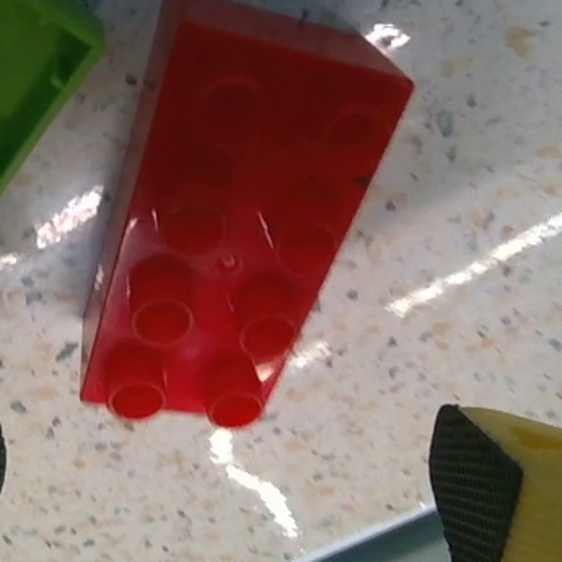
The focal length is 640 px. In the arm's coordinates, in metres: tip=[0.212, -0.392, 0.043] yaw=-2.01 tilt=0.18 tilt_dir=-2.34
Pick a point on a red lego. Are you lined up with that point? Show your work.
Red lego: pixel (267, 116)
Going straight down, the gripper lands at: (208, 395)
Offset right in the picture ≈ 0.008 m
Offset up in the picture ≈ 0.047 m
Picture right, in the arm's axes = (cos(yaw), sin(yaw)) = (cos(-2.01), sin(-2.01)) = (-0.425, -0.905)
Picture up, in the arm's axes = (-sin(yaw), cos(yaw)) = (0.905, -0.425)
Move = offset right × picture right + offset up × picture up = 0.008 × (-0.425, -0.905) + 0.047 × (0.905, -0.425) = (0.039, -0.027) m
New position = tip + move = (0.212, -0.392) + (0.039, -0.027) = (0.251, -0.419) m
Length of the move = √(0.039² + (-0.027)²) = 0.047 m
Lined up (within 0.02 m)? 0.047 ≥ 0.02, so no
